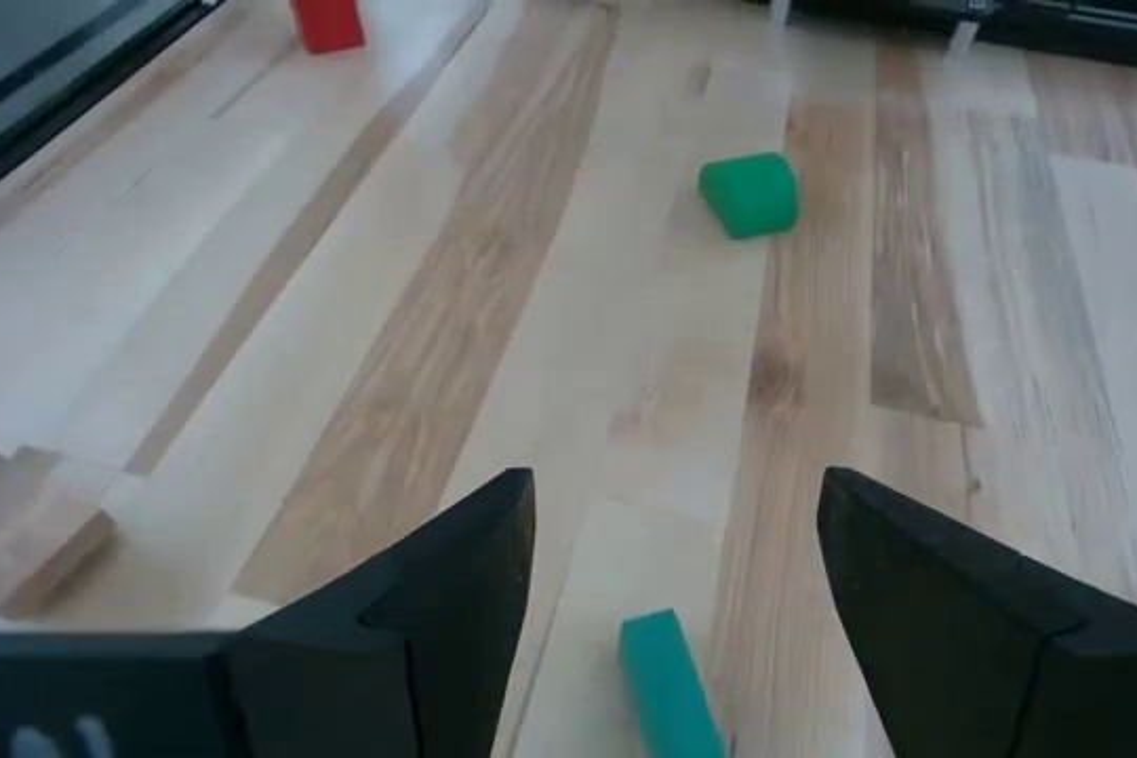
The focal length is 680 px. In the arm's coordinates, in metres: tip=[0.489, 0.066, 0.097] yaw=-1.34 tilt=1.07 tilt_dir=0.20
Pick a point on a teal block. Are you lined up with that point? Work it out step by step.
Teal block: pixel (666, 674)
Spot straight below the gripper: (642, 651)
Offset right in the picture ≈ 0.006 m
Offset up in the picture ≈ -0.005 m
Picture right, in the arm's axes = (cos(yaw), sin(yaw)) = (cos(-1.34), sin(-1.34)) = (0.229, -0.973)
Picture up, in the arm's axes = (-sin(yaw), cos(yaw)) = (0.973, 0.229)
Move = offset right × picture right + offset up × picture up = 0.006 × (0.229, -0.973) + (-0.005) × (0.973, 0.229) = (-0.003, -0.007) m
New position = tip + move = (0.489, 0.066) + (-0.003, -0.007) = (0.486, 0.059) m
Length of the move = √((-0.003)² + (-0.007)²) = 0.008 m
Lined up (within 0.02 m)? 0.008 < 0.02, so yes
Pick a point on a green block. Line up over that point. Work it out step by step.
Green block: pixel (746, 190)
Spot straight below the gripper: (642, 651)
Offset right in the picture ≈ 0.049 m
Offset up in the picture ≈ 0.189 m
Picture right, in the arm's axes = (cos(yaw), sin(yaw)) = (cos(-1.34), sin(-1.34)) = (0.229, -0.973)
Picture up, in the arm's axes = (-sin(yaw), cos(yaw)) = (0.973, 0.229)
Move = offset right × picture right + offset up × picture up = 0.049 × (0.229, -0.973) + 0.189 × (0.973, 0.229) = (0.195, -0.004) m
New position = tip + move = (0.489, 0.066) + (0.195, -0.004) = (0.684, 0.062) m
Length of the move = √(0.195² + (-0.004)²) = 0.195 m
Lined up to begin with (within 0.02 m)? 0.195 ≥ 0.02, so no
